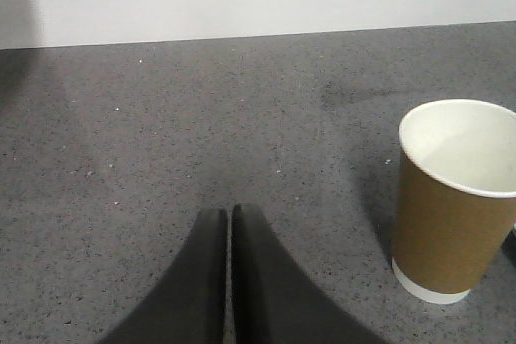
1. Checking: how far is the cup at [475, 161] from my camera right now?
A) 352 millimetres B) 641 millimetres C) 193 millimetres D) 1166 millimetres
A) 352 millimetres
